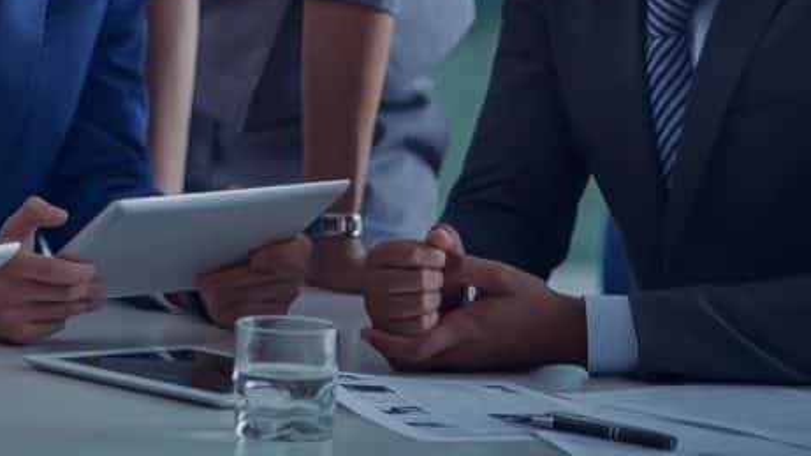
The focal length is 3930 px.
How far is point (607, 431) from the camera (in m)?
2.624
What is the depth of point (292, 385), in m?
2.624
